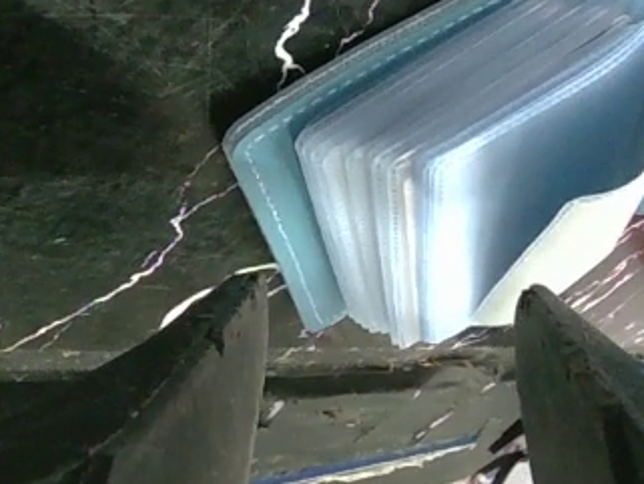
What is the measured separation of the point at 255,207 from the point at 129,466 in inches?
3.53

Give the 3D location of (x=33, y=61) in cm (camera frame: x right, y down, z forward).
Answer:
(-3.9, -2.5, 12.0)

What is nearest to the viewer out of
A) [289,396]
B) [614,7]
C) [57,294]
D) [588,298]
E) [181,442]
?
[181,442]

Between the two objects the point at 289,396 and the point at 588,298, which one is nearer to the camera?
the point at 289,396

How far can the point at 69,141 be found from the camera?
137 millimetres

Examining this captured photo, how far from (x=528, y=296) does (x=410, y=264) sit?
4.3cm

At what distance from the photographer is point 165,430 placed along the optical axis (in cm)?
8.9

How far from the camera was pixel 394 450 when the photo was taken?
1.468ft

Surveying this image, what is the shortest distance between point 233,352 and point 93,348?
0.283 ft

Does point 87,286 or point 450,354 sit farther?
point 450,354

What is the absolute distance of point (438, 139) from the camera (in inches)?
5.62

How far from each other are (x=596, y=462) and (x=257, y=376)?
0.223 feet

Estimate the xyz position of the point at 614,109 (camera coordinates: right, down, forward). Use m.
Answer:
(0.054, -0.024, 0.155)

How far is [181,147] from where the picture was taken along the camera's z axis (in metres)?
0.151

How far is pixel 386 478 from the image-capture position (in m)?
0.479

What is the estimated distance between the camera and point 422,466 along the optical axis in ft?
1.680

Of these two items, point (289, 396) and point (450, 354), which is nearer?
point (289, 396)

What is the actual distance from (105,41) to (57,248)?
5.0 cm

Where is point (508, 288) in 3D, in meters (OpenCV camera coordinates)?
(0.042, 0.010, 0.193)

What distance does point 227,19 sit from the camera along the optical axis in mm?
130

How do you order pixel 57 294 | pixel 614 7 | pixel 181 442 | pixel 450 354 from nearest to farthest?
pixel 181 442 → pixel 614 7 → pixel 57 294 → pixel 450 354

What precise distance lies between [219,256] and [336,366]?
4.59 inches

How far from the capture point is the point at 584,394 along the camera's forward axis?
0.092m
